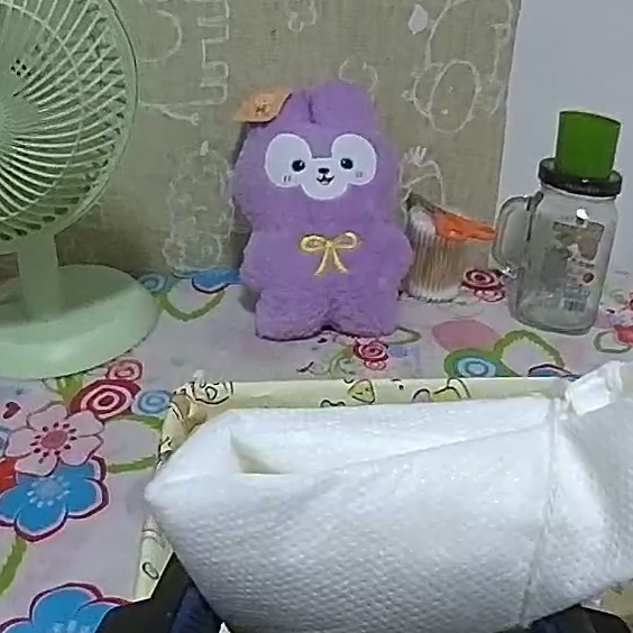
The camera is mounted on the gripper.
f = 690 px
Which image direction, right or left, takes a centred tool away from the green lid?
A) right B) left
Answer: B
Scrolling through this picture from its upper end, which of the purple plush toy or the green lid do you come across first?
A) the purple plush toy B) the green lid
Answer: B
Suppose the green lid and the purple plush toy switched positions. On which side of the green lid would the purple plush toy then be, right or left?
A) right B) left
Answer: A
